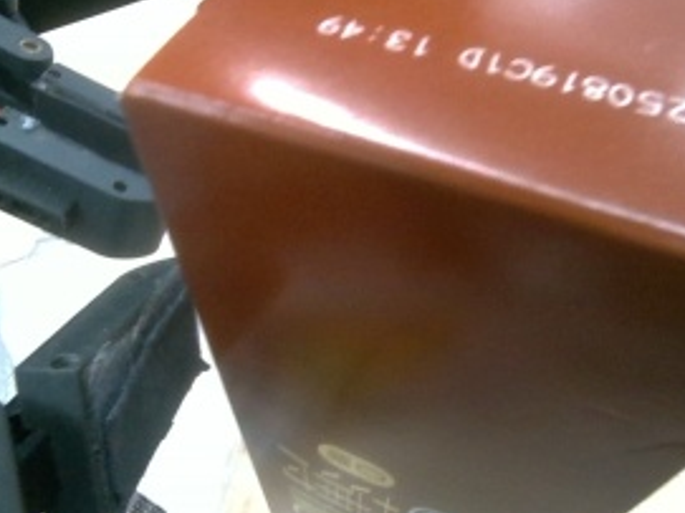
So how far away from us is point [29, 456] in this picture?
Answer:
approx. 64mm
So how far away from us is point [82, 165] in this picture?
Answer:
approx. 121mm
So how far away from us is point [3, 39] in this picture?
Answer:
approx. 134mm
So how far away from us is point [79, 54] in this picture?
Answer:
approx. 401mm
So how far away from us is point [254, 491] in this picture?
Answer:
approx. 205mm
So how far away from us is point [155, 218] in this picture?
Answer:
approx. 126mm
